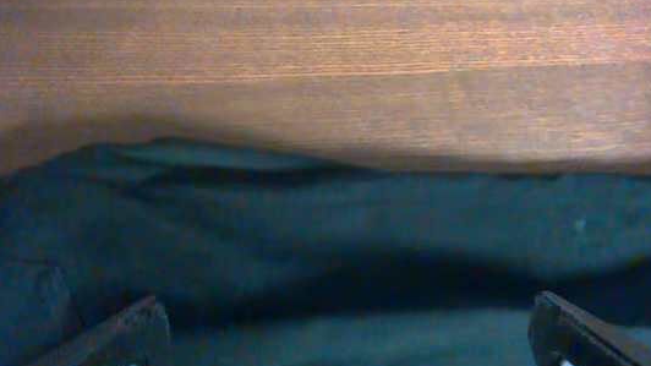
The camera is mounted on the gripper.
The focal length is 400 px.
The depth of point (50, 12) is 29.4 centimetres.
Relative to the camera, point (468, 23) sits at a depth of 28.5 centimetres.
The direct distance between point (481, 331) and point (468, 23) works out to 22.0 centimetres.
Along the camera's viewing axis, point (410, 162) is 28.8 centimetres out.
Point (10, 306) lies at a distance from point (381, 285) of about 23.1 centimetres.
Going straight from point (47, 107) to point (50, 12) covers 6.8 centimetres.
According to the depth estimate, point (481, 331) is 26.5 centimetres from the camera.
